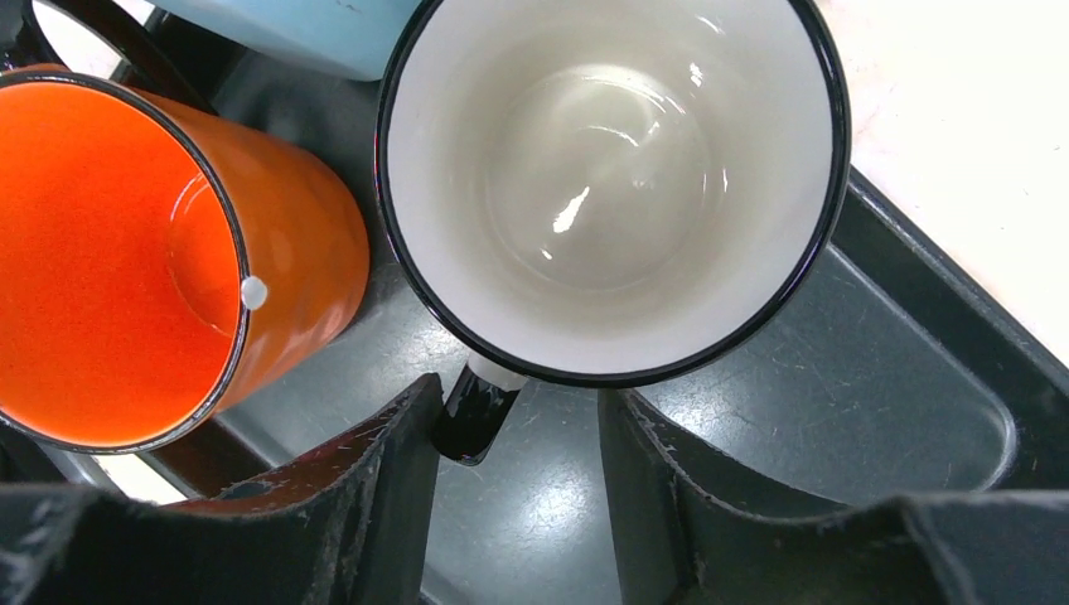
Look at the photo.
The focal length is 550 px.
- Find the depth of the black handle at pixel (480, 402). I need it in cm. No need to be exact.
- The distance between the lens and the black handle at pixel (480, 402) is 12 cm.
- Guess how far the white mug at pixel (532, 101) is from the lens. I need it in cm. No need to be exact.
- From the lens, the white mug at pixel (532, 101) is about 11 cm away.
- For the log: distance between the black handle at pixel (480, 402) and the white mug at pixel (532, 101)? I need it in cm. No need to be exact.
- From the black handle at pixel (480, 402) to the white mug at pixel (532, 101) it is 7 cm.
